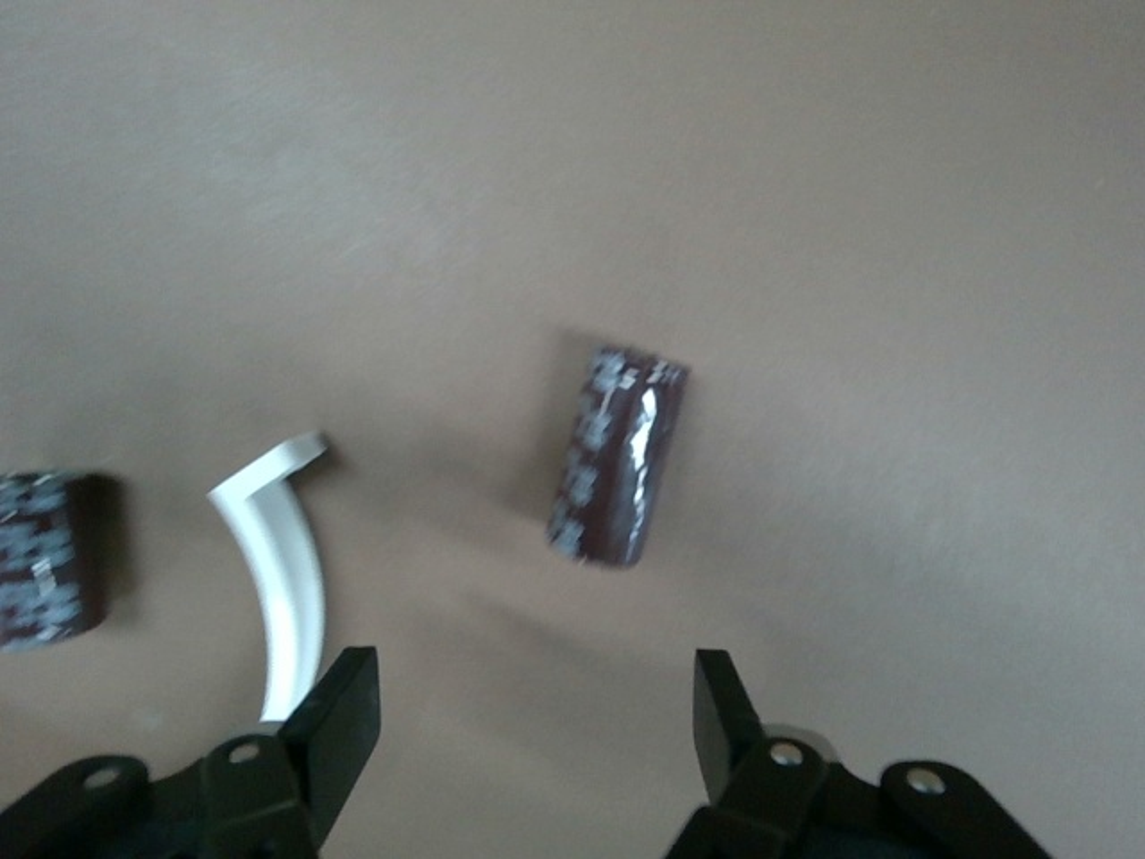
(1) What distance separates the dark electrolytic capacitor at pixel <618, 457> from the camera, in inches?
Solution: About 8 in from the camera.
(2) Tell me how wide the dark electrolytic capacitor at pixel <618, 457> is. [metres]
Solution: Just about 0.03 m.
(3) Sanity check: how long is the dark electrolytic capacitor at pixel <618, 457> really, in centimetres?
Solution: 6 cm or so.
